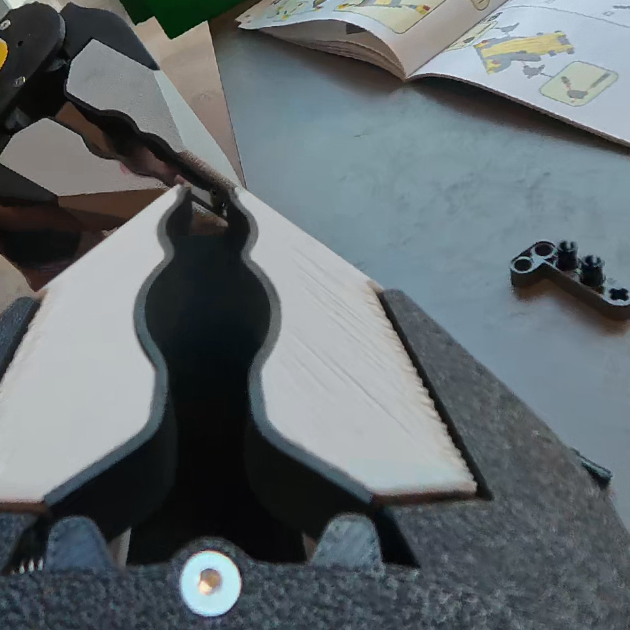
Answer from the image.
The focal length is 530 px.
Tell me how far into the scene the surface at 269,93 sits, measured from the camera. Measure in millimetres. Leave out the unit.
299
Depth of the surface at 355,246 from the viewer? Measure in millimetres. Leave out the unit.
212
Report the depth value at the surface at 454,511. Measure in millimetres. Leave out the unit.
70
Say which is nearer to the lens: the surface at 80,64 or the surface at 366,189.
surface at 80,64
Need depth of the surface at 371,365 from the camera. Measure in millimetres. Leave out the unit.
87
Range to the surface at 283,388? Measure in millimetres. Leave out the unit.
80
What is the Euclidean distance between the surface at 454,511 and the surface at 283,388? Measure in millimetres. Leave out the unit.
26
